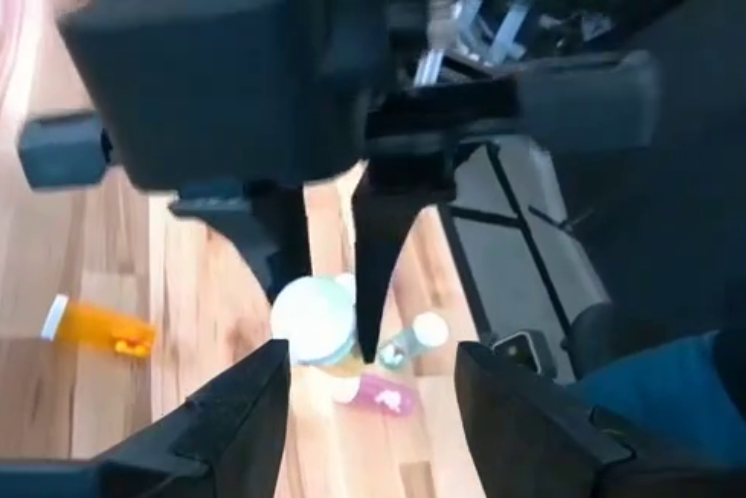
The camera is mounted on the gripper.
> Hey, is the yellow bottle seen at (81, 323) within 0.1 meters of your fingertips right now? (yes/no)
no
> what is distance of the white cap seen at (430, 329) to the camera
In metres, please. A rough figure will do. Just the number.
0.38
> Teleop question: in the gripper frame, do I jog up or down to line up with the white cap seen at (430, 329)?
down
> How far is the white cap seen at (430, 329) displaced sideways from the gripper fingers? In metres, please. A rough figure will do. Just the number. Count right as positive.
0.06
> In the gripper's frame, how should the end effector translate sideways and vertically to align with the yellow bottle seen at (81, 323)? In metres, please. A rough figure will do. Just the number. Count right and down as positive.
[-0.17, 0.07]
